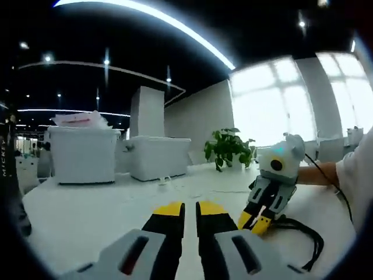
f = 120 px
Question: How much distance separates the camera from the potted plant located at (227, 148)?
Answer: I'd say 88cm.

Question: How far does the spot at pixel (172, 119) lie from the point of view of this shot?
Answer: Maybe 426cm.

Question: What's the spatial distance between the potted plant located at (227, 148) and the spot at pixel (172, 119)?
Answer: I'd say 360cm.

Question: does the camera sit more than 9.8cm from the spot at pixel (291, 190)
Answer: Yes

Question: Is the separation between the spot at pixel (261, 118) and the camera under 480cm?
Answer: Yes

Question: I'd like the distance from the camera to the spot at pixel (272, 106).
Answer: 207cm from the camera.

